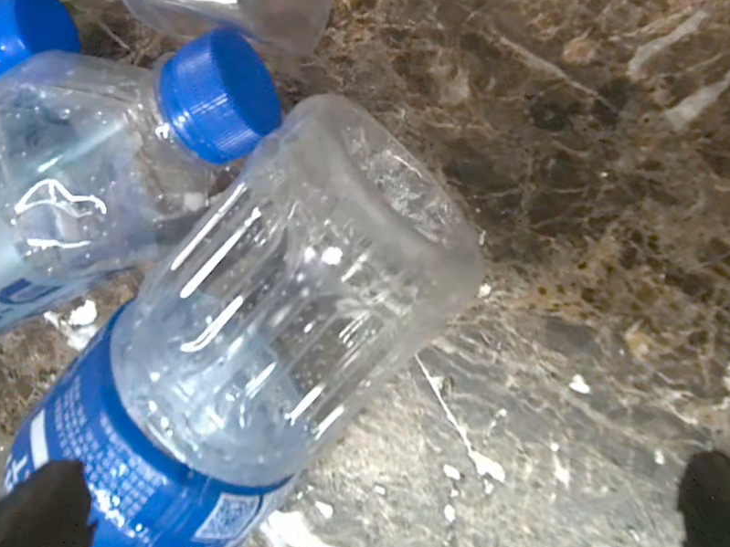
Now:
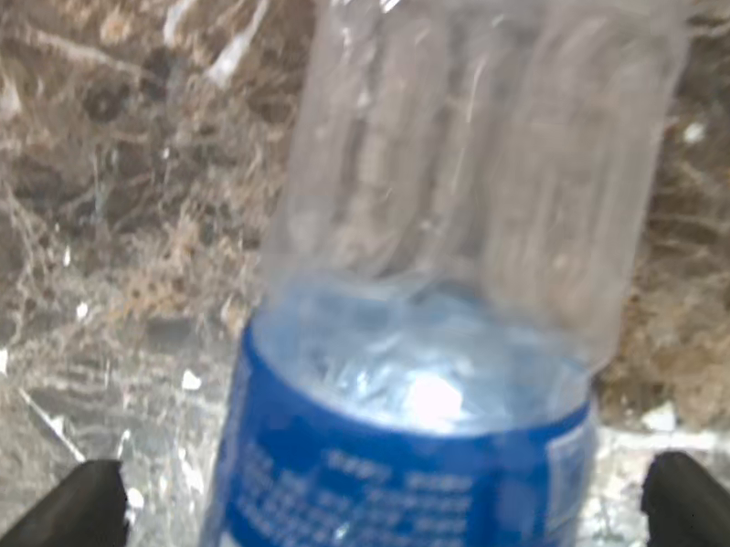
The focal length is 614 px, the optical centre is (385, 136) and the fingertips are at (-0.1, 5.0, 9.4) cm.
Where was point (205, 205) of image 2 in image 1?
[633, 231]
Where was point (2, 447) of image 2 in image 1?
[376, 384]
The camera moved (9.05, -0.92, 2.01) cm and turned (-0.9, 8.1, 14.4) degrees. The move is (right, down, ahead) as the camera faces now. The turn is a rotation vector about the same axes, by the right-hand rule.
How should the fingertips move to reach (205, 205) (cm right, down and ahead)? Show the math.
Match in image 1: (633, 231)
Lens distortion: small
With the camera's turn undone = (633, 231) rotated by (0.9, -8.1, -14.4) degrees = (551, 166)
Disparity in x = 551 - 205 = 346 px
Pixels from centre = 551 - 385 = 166 px
Depth = (focal length · move right - pixels from centre · move ahead) / disparity = (614 · 9.05 - 166 · 2.01) / 346 = (5556.7 - 333.66) / 346 = 5223.04 / 346 = 15.1 cm
Right of the camera = (x - centre x) · depth / focal length = (205 - 385) · 15.1 / 614 = -4.4 cm
Down from the camera = (y - centre y) · depth / focal length = (205 - 136) · 15.1 / 614 = 1.7 cm
From the fingertips = (right, down, depth) - fingertips = (-4.4, 1.7, 15.1) - (-0.1, 5.0, 9.4) = (-4.3, -3.3, 5.7) cm
Between the fingers? no
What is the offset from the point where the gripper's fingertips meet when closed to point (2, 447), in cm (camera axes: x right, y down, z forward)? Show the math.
Match in image 1: (376, 384)
Lens distortion: small
With the camera's turn undone = (376, 384) rotated by (0.9, -8.1, -14.4) degrees = (351, 379)
Disparity in x = 351 - 2 = 349 px
Pixels from centre = 351 - 385 = -34 px
Depth = (focal length · move right - pixels from centre · move ahead) / disparity = (614 · 9.05 - (-34) · 2.01) / 349 = (5556.7 - (-68.34)) / 349 = 5625.04 / 349 = 16.1 cm
Right of the camera ≈ -10.1 cm
Down from the camera ≈ 7.6 cm
From the fingertips = (right, down, depth) - fingertips = (-10.1, 7.6, 16.1) - (-0.1, 5.0, 9.4) = (-10.0, 2.6, 6.7) cm
Between the fingers? no
